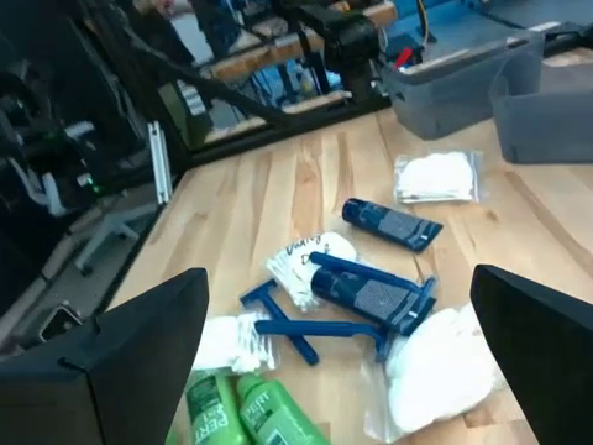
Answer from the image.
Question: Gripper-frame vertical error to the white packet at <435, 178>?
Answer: 2.2 in down

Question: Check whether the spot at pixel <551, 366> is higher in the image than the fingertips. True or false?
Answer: false

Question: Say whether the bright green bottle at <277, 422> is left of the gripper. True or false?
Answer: true

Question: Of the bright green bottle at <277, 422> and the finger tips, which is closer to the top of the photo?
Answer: the finger tips

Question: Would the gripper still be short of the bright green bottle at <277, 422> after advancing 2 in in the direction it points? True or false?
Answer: true

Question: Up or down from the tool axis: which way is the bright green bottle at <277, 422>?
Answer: down

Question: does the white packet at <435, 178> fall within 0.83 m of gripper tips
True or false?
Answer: true

